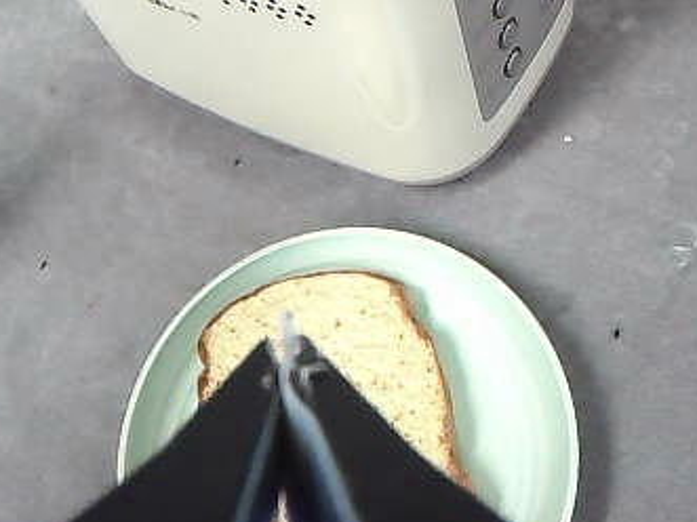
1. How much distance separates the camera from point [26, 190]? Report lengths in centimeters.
The camera sees point [26, 190] at a depth of 54.5 cm.
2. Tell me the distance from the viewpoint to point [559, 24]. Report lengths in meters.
The distance from the camera to point [559, 24] is 0.457 m.
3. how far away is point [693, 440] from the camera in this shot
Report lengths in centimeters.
Point [693, 440] has a depth from the camera of 40.5 cm.
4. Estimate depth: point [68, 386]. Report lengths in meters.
The estimated depth of point [68, 386] from the camera is 0.484 m.
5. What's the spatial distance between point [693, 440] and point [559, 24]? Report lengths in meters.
Between point [693, 440] and point [559, 24], the distance is 0.197 m.
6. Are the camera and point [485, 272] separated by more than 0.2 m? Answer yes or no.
Yes.
